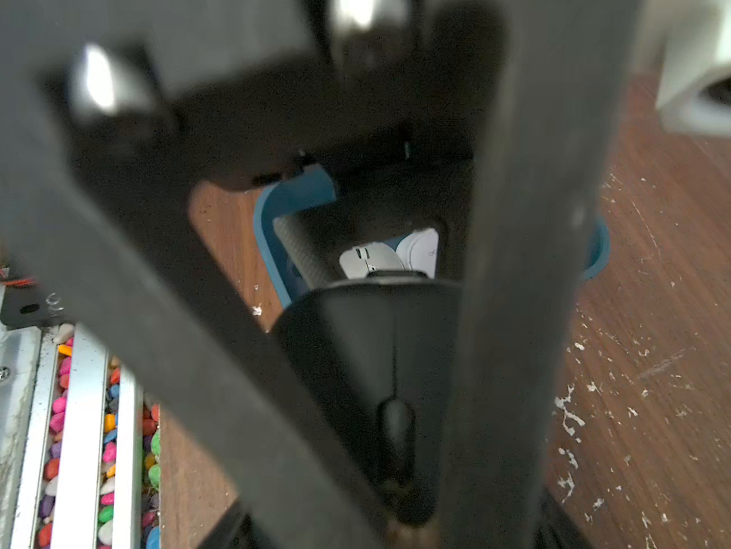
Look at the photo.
Question: Range to point (18, 353)? Round it.
Answer: Roughly 27 centimeters

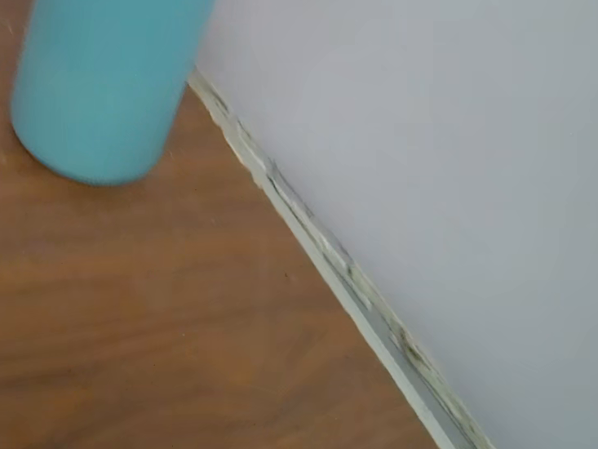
Question: Range to point (49, 67)? Round it.
Answer: Roughly 27 centimeters

